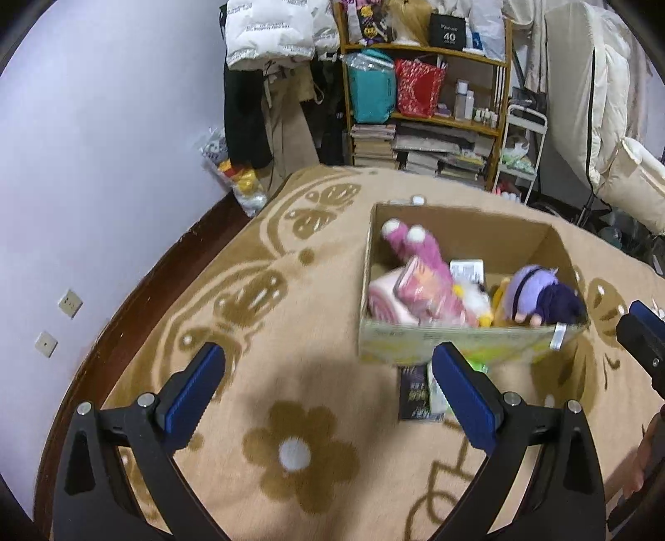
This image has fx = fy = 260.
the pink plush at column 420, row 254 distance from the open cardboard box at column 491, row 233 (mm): 114
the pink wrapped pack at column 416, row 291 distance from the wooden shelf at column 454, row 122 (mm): 1017
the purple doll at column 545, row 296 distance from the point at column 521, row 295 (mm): 28
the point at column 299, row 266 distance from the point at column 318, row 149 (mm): 950
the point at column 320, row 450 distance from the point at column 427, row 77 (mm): 1155
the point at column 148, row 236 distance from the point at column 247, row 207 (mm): 512
